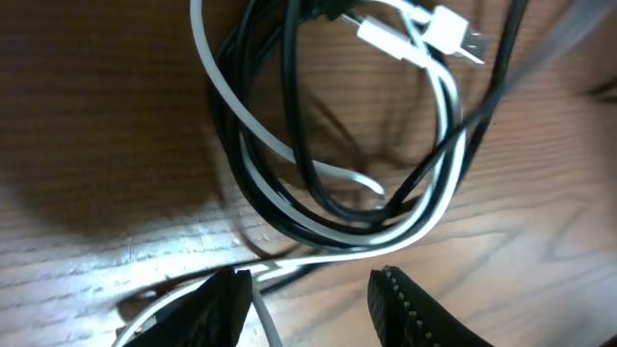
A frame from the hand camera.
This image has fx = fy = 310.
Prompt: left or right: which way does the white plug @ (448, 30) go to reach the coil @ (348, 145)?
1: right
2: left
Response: 2: left

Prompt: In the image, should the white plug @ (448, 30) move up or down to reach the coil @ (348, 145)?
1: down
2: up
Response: 1: down

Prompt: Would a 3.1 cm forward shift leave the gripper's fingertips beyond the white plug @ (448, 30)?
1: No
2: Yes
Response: 1: No

